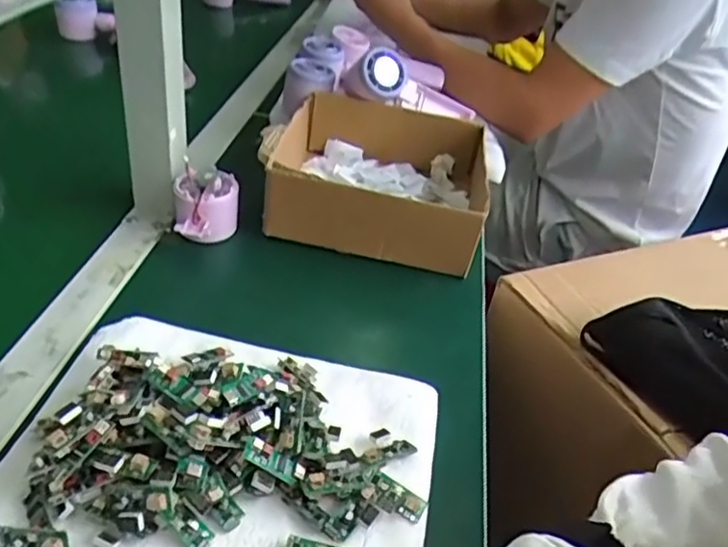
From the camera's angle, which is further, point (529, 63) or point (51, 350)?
point (529, 63)

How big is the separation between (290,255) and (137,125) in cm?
17.7

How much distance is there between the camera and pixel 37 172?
112.1cm

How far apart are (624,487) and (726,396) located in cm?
19.9

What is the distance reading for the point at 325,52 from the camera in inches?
30.48

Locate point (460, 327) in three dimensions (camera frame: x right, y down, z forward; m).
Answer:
(0.095, 0.054, 0.626)

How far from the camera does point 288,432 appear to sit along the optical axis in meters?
0.383

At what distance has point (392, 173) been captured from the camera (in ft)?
2.257

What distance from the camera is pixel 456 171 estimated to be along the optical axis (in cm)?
71.8

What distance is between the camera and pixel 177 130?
0.558 metres

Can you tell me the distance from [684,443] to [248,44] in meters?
0.959

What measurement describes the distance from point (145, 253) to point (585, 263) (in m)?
0.425

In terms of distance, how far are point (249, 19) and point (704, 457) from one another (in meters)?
1.026

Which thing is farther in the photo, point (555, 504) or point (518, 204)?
point (518, 204)

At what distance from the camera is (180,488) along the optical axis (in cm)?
35.2

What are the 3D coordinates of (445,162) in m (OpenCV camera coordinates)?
(0.090, -0.123, 0.704)

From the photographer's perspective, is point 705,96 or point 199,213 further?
point 705,96

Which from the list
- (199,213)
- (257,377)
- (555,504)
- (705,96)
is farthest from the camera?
(705,96)

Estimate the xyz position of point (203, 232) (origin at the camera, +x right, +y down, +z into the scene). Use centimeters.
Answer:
(-13.8, -3.5, 54.9)

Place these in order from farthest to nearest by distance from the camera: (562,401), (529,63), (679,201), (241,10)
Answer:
(529,63) > (241,10) > (679,201) > (562,401)

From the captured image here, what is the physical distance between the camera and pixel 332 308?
0.633 meters

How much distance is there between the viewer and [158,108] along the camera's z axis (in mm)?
540

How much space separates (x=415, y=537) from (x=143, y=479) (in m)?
0.157
